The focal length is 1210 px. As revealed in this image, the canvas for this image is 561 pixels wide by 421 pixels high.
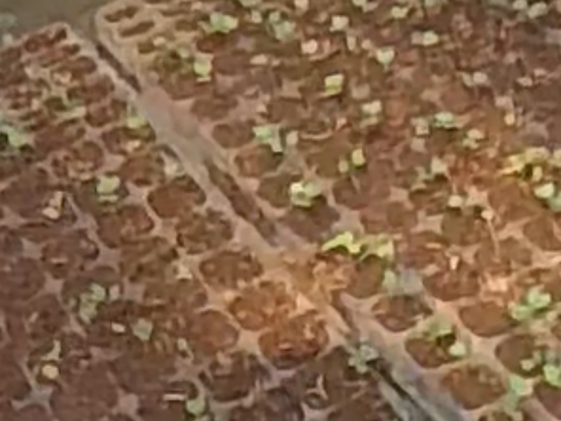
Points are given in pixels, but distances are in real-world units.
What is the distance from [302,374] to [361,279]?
76 mm

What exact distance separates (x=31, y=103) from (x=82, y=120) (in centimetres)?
4.9

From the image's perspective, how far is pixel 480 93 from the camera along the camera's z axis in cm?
76.8

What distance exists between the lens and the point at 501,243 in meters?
0.671

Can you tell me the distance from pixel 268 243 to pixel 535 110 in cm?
19.2

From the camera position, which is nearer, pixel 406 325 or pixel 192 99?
pixel 406 325

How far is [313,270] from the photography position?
2.212 ft

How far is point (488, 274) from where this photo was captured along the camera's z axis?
0.650 meters

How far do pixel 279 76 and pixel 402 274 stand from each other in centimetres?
21.2

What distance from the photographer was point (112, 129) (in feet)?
2.594

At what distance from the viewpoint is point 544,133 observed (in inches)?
29.23

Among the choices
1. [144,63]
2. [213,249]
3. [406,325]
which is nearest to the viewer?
[406,325]

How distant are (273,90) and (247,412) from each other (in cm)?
27.6

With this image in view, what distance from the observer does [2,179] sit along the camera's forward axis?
0.785m

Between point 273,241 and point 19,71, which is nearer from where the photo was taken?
point 273,241

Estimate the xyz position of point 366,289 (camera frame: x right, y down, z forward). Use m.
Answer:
(0.047, 0.043, 0.659)

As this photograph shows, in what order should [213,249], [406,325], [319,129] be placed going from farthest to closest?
[319,129], [213,249], [406,325]

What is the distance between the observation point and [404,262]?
2.194 feet

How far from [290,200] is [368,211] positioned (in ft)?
0.164

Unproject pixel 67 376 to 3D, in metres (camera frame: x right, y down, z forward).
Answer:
(-0.115, 0.089, 0.645)

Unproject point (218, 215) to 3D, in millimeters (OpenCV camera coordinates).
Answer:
(-37, 3, 719)

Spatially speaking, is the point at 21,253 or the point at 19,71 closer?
the point at 21,253

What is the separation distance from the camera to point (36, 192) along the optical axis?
2.526 feet
